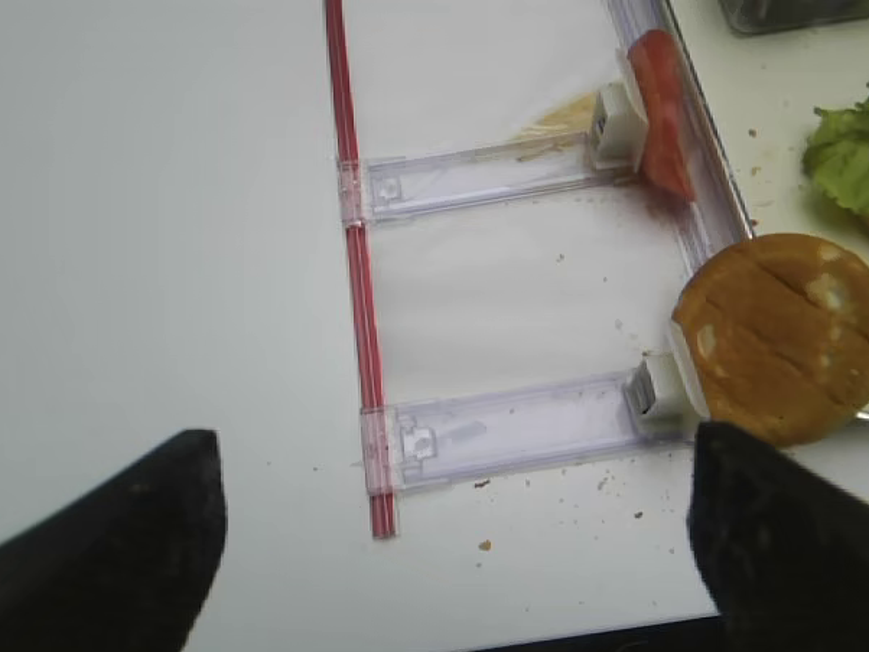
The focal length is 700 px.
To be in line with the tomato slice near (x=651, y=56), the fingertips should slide 3.7 inches right.
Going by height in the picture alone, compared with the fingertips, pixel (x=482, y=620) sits lower.
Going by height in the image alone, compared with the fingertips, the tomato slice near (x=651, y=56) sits higher.
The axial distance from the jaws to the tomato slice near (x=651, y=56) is 9.9 inches.
